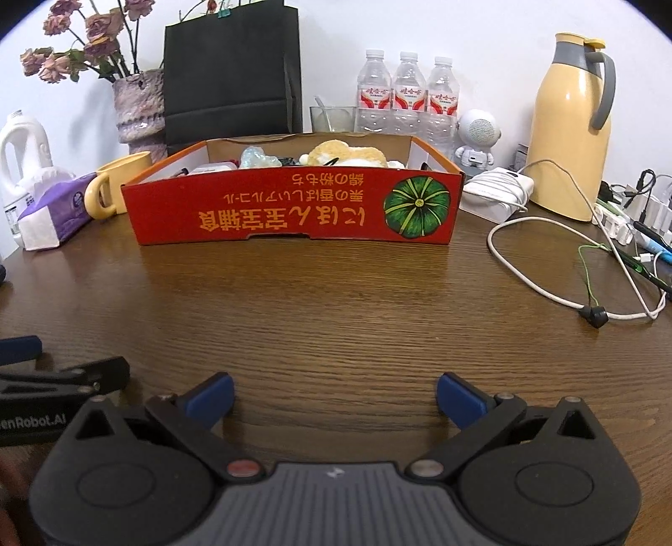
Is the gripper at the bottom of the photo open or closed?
The gripper is open.

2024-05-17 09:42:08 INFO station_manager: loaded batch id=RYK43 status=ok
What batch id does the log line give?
The batch id is RYK43.

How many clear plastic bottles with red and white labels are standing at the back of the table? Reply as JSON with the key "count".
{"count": 3}

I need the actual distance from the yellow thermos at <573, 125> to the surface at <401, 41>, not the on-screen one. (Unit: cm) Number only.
34.8

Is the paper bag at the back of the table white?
No, it's black.

